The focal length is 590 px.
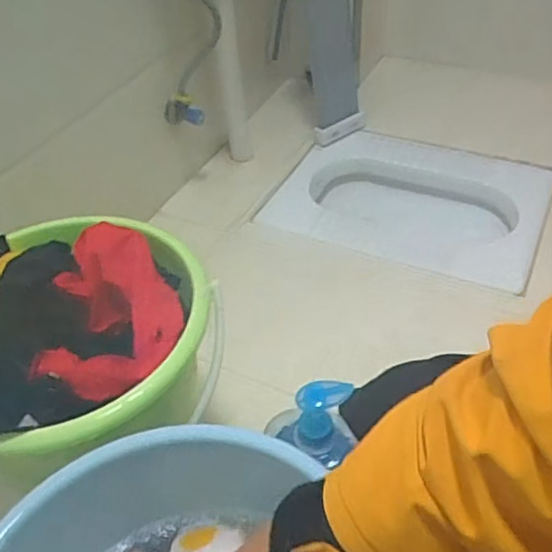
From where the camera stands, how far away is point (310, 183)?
4.119ft

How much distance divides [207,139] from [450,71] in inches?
25.83

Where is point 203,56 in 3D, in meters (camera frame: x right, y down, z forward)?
(-0.144, -0.439, 1.172)

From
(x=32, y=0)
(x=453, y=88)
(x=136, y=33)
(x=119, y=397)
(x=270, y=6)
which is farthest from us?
(x=453, y=88)

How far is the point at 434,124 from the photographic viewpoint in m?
1.51

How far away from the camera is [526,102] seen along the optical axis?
4.910 feet

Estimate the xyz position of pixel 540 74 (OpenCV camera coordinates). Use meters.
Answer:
(0.655, -0.499, 1.452)

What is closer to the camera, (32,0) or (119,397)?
(119,397)

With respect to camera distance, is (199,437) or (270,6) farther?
(270,6)

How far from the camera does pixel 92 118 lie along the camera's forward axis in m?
1.11

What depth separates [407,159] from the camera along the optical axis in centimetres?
129.2

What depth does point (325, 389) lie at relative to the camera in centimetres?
57.0

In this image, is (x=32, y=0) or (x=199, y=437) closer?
(x=199, y=437)

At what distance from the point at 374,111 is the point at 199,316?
102.4cm

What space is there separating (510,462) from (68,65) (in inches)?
39.81

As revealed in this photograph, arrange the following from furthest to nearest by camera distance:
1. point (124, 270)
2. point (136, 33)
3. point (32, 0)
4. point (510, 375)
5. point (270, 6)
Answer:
point (270, 6) → point (136, 33) → point (32, 0) → point (124, 270) → point (510, 375)

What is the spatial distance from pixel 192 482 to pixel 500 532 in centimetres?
56.8

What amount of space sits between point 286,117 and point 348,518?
3.916 feet

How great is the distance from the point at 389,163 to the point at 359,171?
68 millimetres

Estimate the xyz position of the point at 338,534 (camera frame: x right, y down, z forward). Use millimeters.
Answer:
(33, 135, 307)

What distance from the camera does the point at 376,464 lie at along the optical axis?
12.23 inches

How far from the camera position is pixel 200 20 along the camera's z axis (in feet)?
3.54

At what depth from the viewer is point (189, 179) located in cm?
126.9
